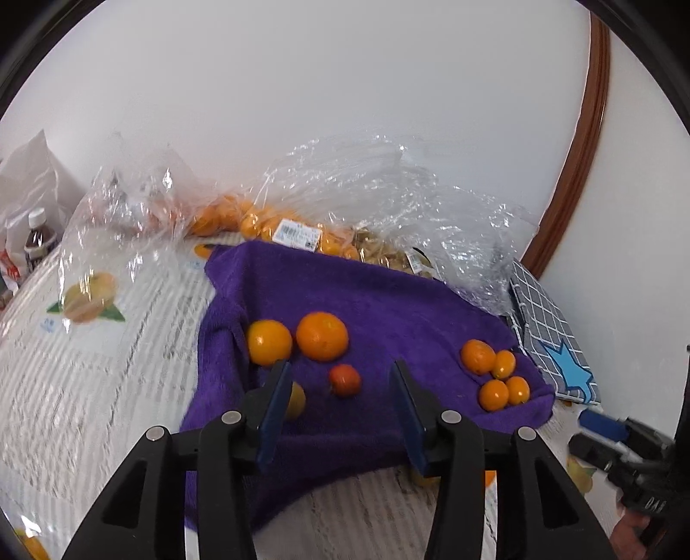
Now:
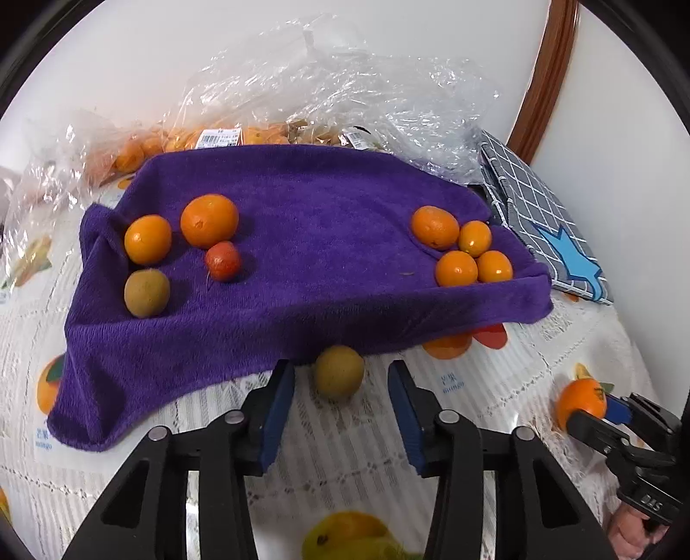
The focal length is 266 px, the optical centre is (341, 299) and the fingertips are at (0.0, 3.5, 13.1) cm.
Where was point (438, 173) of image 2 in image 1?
[477, 303]
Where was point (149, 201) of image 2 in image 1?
[251, 294]
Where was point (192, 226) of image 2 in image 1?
[313, 342]
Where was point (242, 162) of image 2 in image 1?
[329, 273]
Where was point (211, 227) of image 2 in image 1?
[331, 347]
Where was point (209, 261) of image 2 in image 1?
[337, 379]
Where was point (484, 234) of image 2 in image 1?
[511, 361]
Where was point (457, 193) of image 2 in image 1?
[490, 322]
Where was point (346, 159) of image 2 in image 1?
[410, 284]
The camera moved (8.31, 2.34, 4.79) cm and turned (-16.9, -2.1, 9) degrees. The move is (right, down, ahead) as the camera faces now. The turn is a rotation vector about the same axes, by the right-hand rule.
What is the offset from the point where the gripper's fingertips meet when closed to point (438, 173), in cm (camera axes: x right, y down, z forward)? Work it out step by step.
In image 1: (477, 303)
Lens distortion: too large to triangulate
Estimated depth ~ 26.6 cm
Right of the camera ~ 11.2 cm
Down from the camera ~ -14.5 cm
Offset = (right, down, depth) - fingertips = (11.2, -14.5, 26.6) - (0.0, 3.5, 13.1) = (11.2, -18.0, 13.5) cm
Would closing now pinch that exact spot? no
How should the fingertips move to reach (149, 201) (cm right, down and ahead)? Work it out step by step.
In image 1: (251, 294)
Lens distortion: too large to triangulate
Estimated depth ~ 16.8 cm
Right of the camera ~ -16.0 cm
Down from the camera ~ -8.2 cm
Offset = (right, down, depth) - fingertips = (-16.0, -8.2, 16.8) - (0.0, 3.5, 13.1) = (-16.0, -11.7, 3.7) cm
Would closing now pinch that exact spot? no
